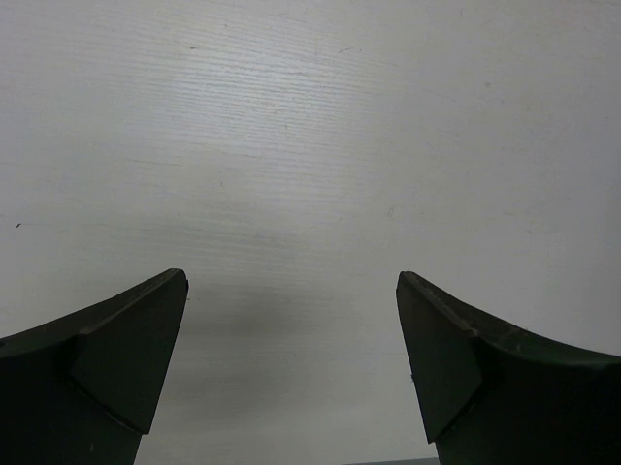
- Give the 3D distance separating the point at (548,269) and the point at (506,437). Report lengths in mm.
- 301 millimeters
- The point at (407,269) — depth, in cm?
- 28.9 centimeters
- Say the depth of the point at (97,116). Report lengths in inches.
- 9.0 inches
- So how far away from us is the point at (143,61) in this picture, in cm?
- 23.0 centimeters
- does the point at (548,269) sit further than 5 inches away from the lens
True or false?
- true
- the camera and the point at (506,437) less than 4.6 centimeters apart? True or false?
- false
